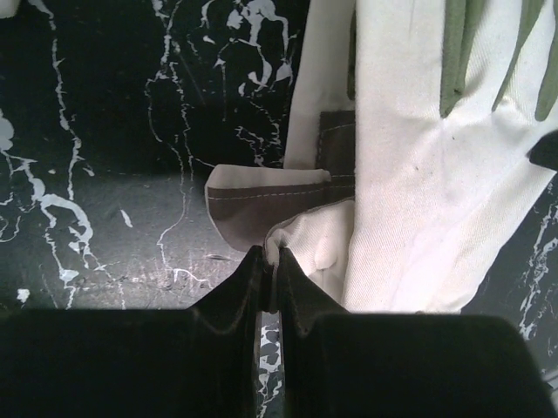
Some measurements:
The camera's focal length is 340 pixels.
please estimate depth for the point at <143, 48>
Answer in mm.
146 mm.

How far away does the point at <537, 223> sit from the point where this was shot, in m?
0.32 m.

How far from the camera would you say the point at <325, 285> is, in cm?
16 cm.

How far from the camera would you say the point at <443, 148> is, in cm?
14 cm.

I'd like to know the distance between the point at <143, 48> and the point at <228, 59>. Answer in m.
0.04 m.

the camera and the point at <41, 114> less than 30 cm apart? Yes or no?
Yes.

